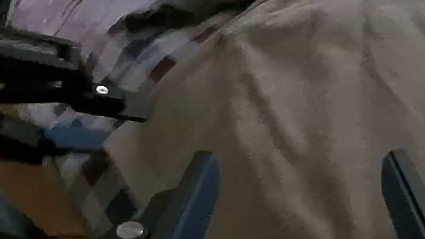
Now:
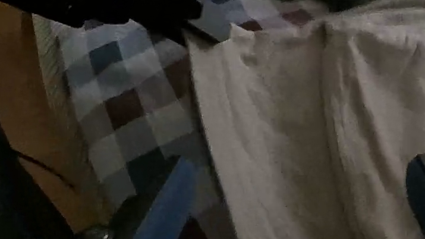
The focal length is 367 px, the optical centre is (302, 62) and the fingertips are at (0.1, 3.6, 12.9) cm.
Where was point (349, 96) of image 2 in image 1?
[247, 91]
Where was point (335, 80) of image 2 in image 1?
[232, 81]
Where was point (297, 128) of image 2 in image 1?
[210, 134]
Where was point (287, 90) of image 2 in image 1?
[198, 104]
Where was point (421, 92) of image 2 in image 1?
[322, 59]
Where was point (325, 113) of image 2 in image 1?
[229, 114]
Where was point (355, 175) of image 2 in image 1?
[258, 160]
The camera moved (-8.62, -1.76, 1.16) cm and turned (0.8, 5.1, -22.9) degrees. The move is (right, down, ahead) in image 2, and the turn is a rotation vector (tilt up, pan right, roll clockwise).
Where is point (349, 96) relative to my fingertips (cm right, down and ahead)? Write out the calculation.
Match in image 1: (247, 91)
Lens distortion: small
Without the rotation = (247, 91) rotated by (-0.8, -5.1, 22.9) degrees = (206, 66)
Disparity in x = 206 - 349 = -143 px
Pixels from centre = 206 - 302 = -96 px
Depth = (focal length × move right - pixels from centre × move ahead) / disparity = (367 × (-8.62) - (-96) × 1.16) / (-143) = (-3163.54 - (-111.36)) / (-143) = -3052.18 / (-143) = 21.3 cm
Right of the camera = (x - centre x) × depth / focal length = (349 - 302) × 21.3 / 367 = 2.7 cm
Down from the camera = (y - centre y) × depth / focal length = (96 - 62) × 21.3 / 367 = 2.0 cm
Offset = (right, down, depth) - fingertips = (2.7, 2.0, 21.3) - (0.1, 3.6, 12.9) = (2.6, -1.6, 8.4) cm
Is that point where the fingertips would close? no
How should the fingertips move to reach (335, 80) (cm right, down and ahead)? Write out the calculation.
Match in image 1: (232, 81)
Lens distortion: small
Without the rotation = (232, 81) rotated by (-0.8, -5.1, 22.9) degrees = (195, 51)
Disparity in x = 195 - 335 = -140 px
Pixels from centre = 195 - 302 = -107 px
Depth = (focal length × move right - pixels from centre × move ahead) / disparity = (367 × (-8.62) - (-107) × 1.16) / (-140) = (-3163.54 - (-124.12)) / (-140) = -3039.42 / (-140) = 21.7 cm
Right of the camera = (x - centre x) × depth / focal length = (335 - 302) × 21.7 / 367 = 2.0 cm
Down from the camera = (y - centre y) × depth / focal length = (80 - 62) × 21.7 / 367 = 1.1 cm
Offset = (right, down, depth) - fingertips = (2.0, 1.1, 21.7) - (0.1, 3.6, 12.9) = (1.9, -2.5, 8.8) cm
Is that point where the fingertips would close? no
